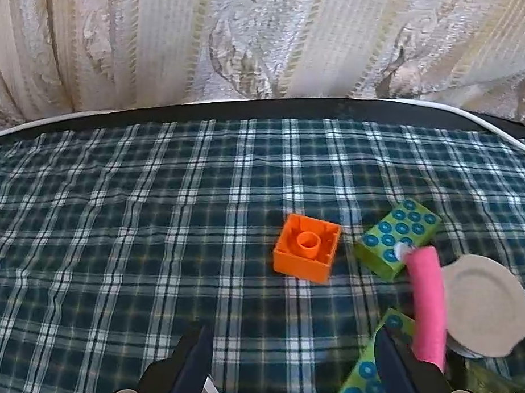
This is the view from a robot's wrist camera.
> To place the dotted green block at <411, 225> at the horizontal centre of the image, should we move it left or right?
left
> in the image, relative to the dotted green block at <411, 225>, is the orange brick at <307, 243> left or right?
left
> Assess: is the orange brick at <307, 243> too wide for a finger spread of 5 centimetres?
No
